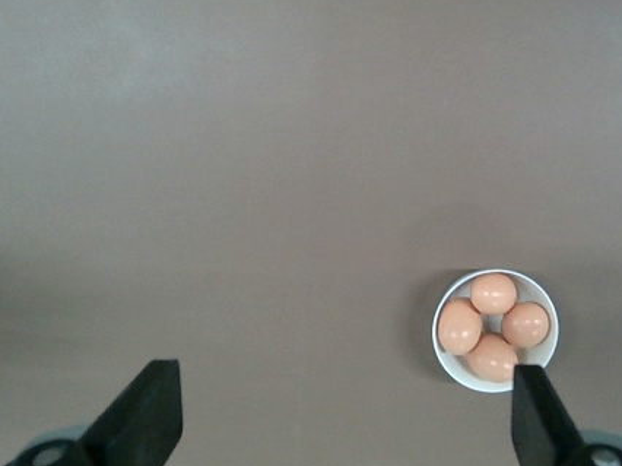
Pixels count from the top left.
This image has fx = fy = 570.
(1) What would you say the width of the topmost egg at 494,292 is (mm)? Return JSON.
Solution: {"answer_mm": 43}
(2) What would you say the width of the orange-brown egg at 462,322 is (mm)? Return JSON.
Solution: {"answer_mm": 41}
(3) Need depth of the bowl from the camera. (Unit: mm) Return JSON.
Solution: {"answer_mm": 538}
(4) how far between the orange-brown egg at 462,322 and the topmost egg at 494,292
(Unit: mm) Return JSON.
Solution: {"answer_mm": 40}
